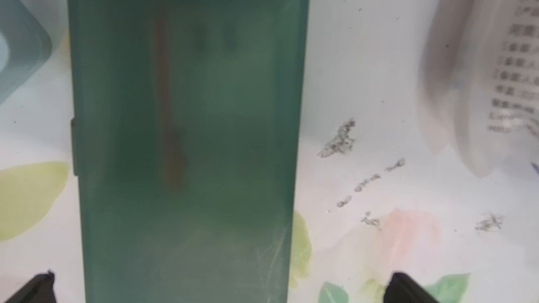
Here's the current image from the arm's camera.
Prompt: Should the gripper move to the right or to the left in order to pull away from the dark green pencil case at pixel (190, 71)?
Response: right

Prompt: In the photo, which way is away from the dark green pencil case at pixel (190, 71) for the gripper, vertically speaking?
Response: down

